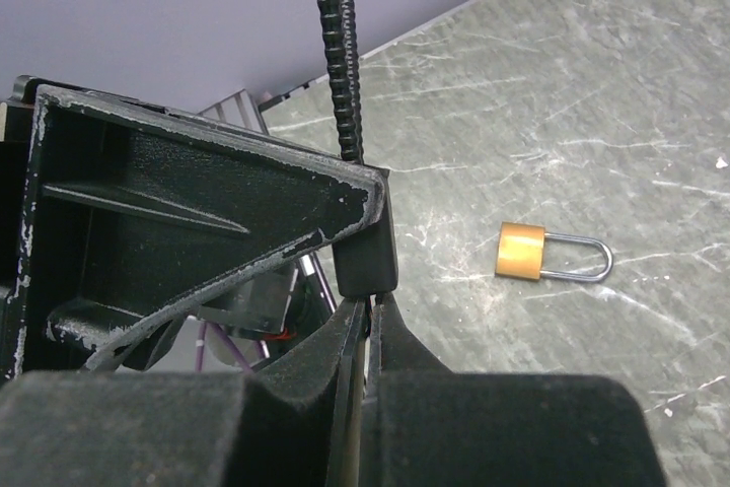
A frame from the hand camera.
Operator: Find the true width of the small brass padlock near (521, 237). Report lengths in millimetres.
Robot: 48
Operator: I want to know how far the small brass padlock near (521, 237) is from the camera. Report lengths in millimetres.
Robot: 457
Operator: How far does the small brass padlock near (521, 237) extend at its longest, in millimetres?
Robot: 115
